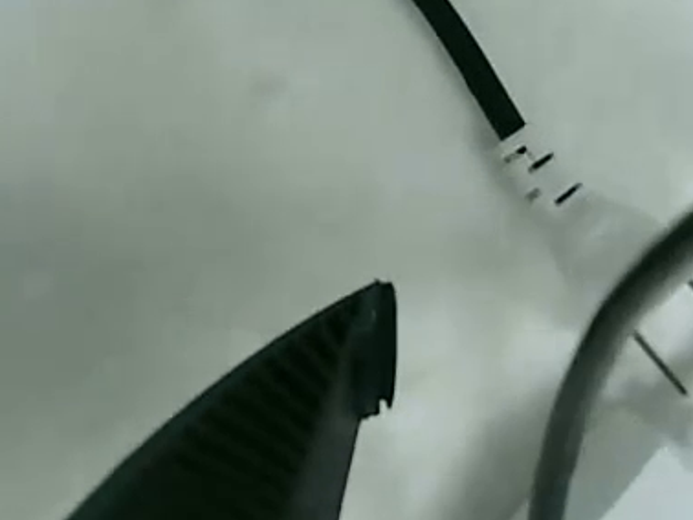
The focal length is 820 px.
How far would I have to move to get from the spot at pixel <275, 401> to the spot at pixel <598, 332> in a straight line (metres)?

Roughly 0.064 metres.

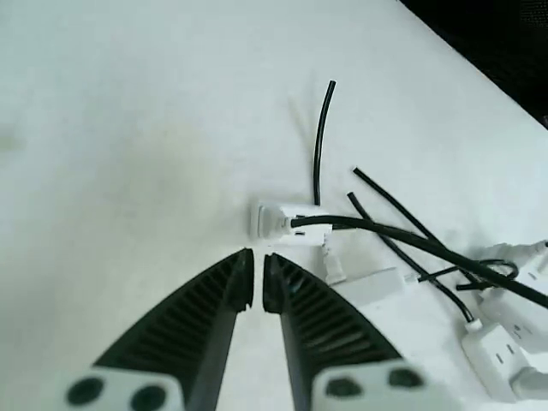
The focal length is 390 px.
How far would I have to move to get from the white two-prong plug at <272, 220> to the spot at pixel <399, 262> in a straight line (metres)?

Roughly 0.106 metres.

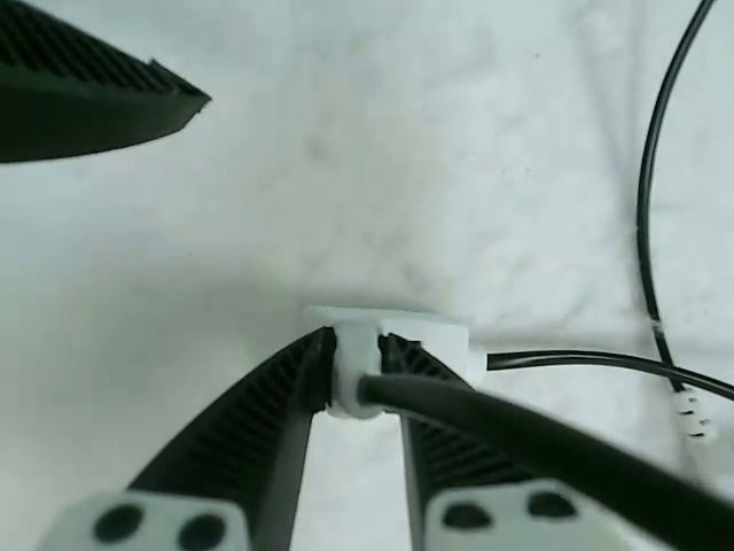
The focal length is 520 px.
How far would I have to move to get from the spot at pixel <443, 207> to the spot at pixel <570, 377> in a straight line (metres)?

Roughly 0.068 metres.

